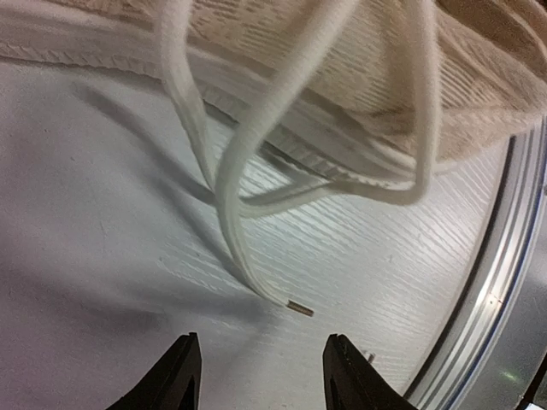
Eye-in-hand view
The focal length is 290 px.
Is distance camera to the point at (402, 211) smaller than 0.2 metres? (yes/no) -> Yes.
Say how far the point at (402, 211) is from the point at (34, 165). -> 16.1 centimetres.
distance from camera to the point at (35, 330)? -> 8.2 centimetres.
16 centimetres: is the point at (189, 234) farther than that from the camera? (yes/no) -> No.
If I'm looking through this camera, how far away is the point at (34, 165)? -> 7.8 centimetres.
